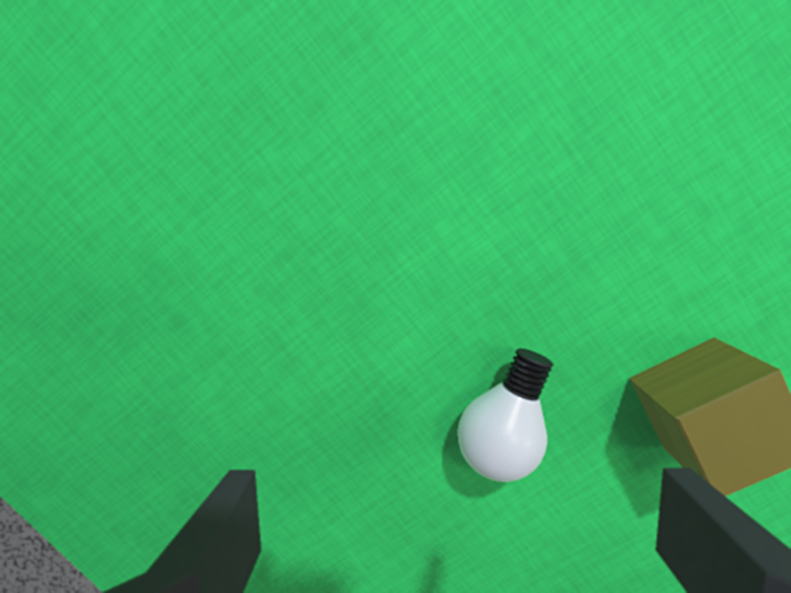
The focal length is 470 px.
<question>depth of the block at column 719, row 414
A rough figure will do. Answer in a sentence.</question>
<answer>The range from the camera to the block at column 719, row 414 is 179 millimeters.</answer>
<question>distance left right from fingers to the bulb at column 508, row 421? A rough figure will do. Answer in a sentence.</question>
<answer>The horizontal offset in the image from the tool tip to the bulb at column 508, row 421 is 32 millimeters right.</answer>
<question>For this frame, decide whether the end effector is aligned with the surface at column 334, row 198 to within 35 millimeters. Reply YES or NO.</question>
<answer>NO</answer>
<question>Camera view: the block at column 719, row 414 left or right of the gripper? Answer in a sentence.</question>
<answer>The block at column 719, row 414 lies to the gripper's right.</answer>
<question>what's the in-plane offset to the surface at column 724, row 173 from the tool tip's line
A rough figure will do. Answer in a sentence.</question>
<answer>Getting the TCP in line with the surface at column 724, row 173 takes 125 millimeters right and 71 millimeters up.</answer>
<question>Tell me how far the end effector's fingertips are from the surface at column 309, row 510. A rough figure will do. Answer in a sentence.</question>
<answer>Measured at the fingertips, my distance to the surface at column 309, row 510 is 178 millimeters.</answer>
